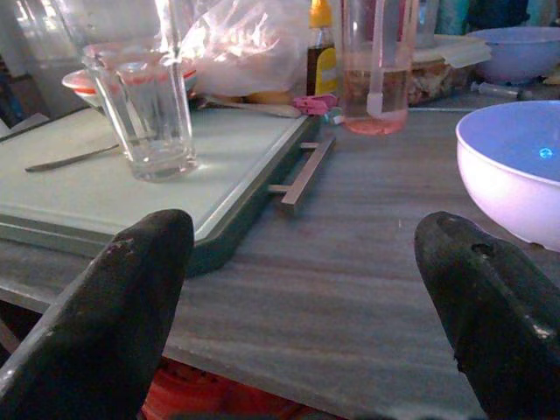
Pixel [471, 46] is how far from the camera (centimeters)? 41.0
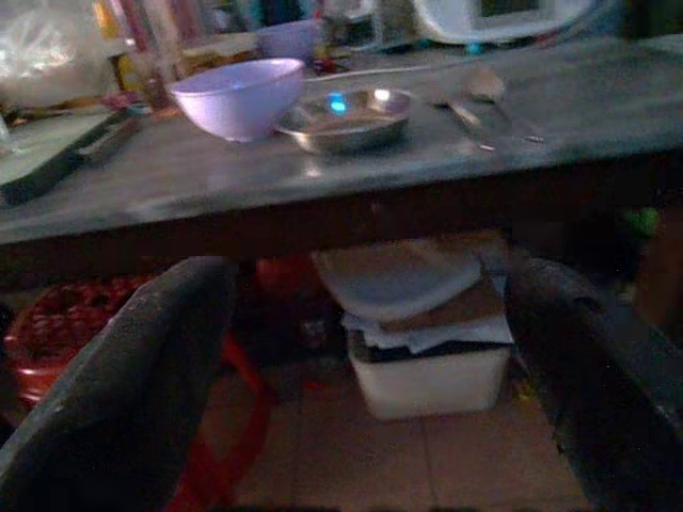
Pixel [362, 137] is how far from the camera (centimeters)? 37.5
